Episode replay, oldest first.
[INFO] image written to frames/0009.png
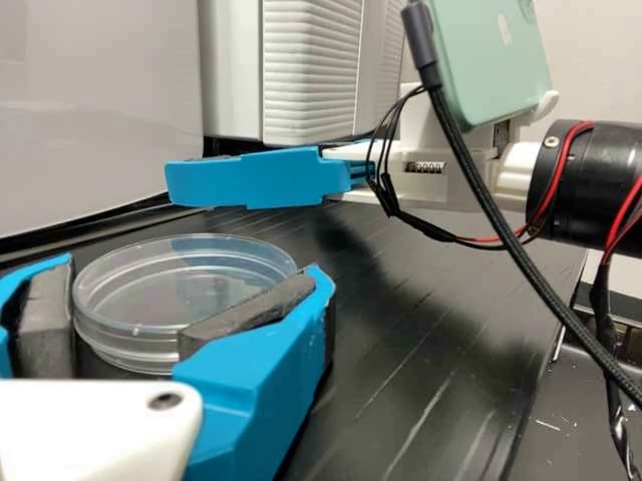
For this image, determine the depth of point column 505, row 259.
29.5 centimeters
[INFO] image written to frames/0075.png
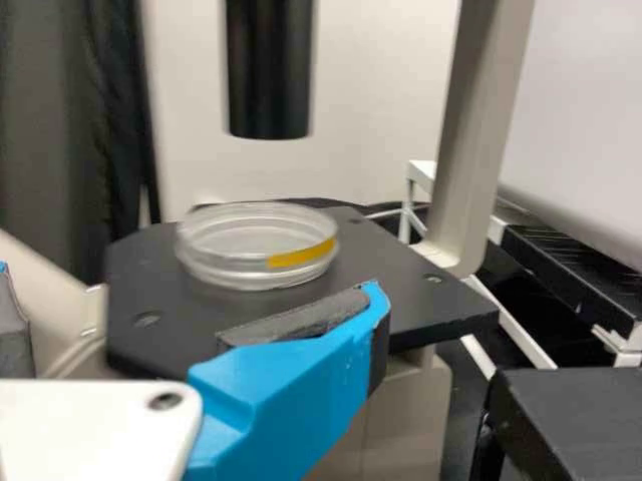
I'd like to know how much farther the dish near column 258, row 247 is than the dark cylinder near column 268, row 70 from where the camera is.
3.4 centimeters
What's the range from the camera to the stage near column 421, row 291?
25.2 centimeters
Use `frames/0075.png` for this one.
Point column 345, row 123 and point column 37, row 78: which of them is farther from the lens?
point column 345, row 123
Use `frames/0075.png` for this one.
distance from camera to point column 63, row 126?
77.9 centimeters
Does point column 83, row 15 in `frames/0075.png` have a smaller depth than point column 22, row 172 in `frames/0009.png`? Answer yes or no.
no
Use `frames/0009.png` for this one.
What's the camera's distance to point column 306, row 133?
41.3 centimeters
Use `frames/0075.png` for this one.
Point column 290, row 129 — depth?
23.1 centimeters
